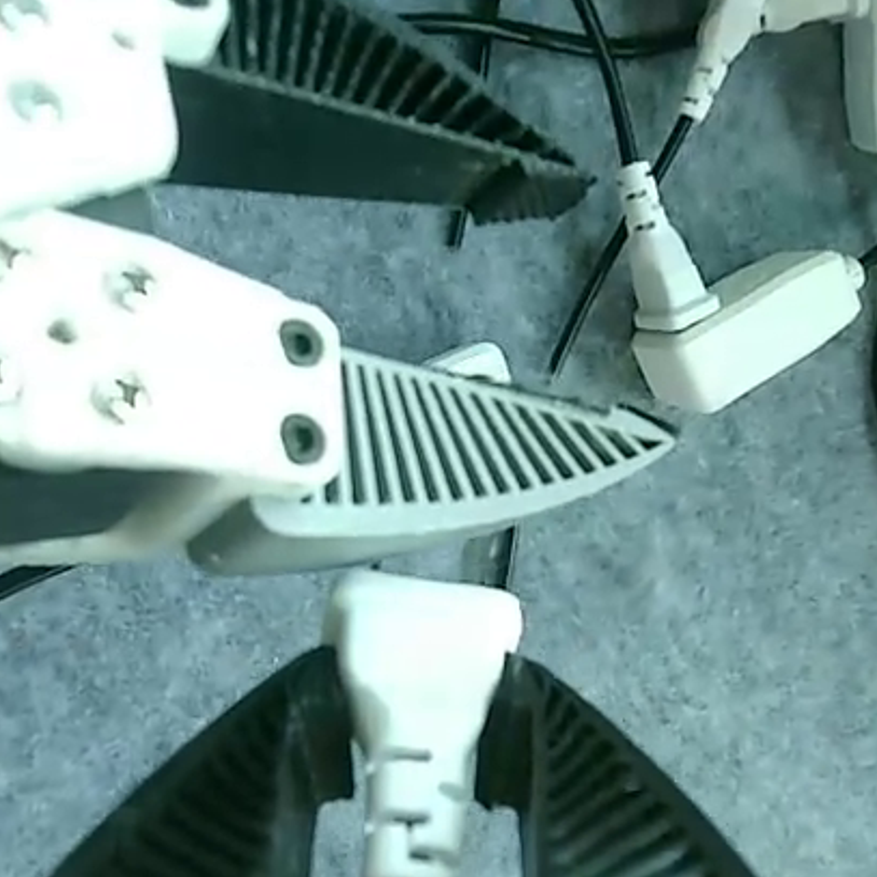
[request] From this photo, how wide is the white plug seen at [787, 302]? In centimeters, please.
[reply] My estimate is 2.8 centimeters.
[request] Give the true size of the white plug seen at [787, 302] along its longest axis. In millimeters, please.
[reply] 60 millimeters end to end.
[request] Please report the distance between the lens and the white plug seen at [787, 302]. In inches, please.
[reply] Estimated at 9.3 inches.
